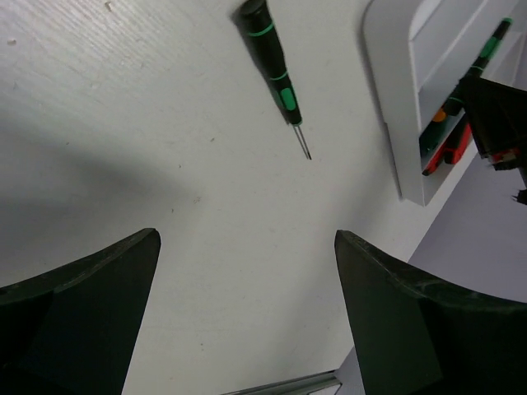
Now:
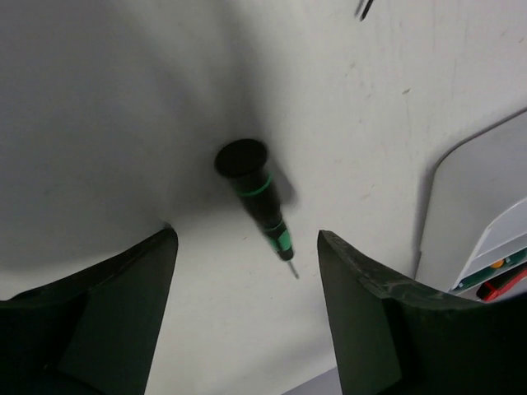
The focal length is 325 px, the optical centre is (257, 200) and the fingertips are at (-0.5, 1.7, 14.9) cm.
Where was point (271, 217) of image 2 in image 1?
[274, 66]
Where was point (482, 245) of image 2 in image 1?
[417, 71]
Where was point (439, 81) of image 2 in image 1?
out of view
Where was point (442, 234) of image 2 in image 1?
[388, 82]
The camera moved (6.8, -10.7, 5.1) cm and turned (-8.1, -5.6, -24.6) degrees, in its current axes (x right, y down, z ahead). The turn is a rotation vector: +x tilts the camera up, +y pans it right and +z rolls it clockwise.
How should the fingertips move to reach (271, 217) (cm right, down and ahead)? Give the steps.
Match in image 1: (274, 66)
Lens distortion: small
With the camera's turn undone = (274, 66) rotated by (8.1, 5.6, 24.6) degrees = (377, 35)
Disparity in y = 35 - 217 = -182 px
Pixels from centre = 35 - 200 = -165 px
Depth = (focal length * move down - pixels from centre * move ahead) / disparity = (325 * (-10.7) - (-165) * 5.1) / (-182) = (-3477.5 - (-841.5)) / (-182) = -2636 / (-182) = 14.5 cm
Right of the camera = (x - centre x) * depth / focal length = (271 - 257) * 14.5 / 325 = 0.6 cm
Down from the camera = (y - centre y) * depth / focal length = (217 - 200) * 14.5 / 325 = 0.8 cm
From the fingertips = (right, down, depth) - fingertips = (0.6, 0.8, 14.5) - (-0.5, 1.7, 14.9) = (1.1, -0.9, -0.4) cm
Between the fingers? yes
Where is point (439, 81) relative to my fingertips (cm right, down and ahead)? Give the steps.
Match in image 1: out of view, so can't triangulate
Estimated depth: about 13.5 cm
Right of the camera: about 7.7 cm
Down from the camera: about -5.0 cm
From the fingertips = (right, down, depth) - fingertips = (7.7, -5.0, 13.5) - (-0.5, 1.7, 14.9) = (8.2, -6.7, -1.4) cm
Between the fingers? no
